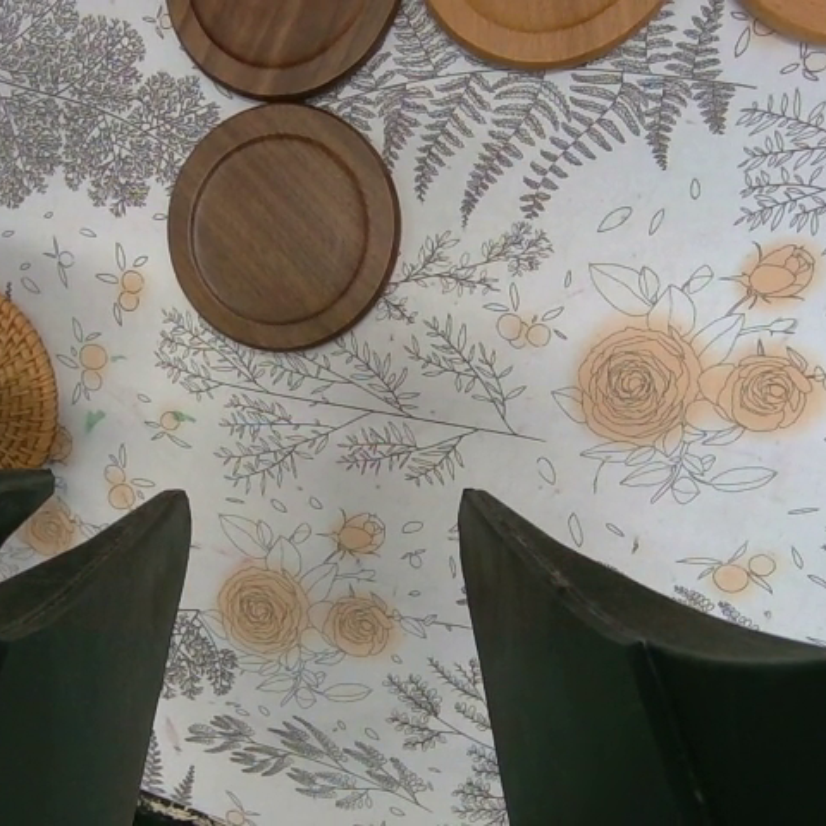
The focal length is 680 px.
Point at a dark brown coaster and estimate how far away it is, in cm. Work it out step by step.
Position in the image: (284, 215)
Edges: (284, 105), (284, 348)
Apparent size = 348 - 105 = 243 px
Actual size ~ 8.7 cm
Depth = focal length * actual size / apparent size = 680 * 8.7 / 243 = 24.3 cm
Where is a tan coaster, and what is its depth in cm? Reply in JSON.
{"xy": [518, 33], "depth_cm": 22.1}
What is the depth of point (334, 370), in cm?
26.1
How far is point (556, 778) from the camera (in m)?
0.087
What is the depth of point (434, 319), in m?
0.249
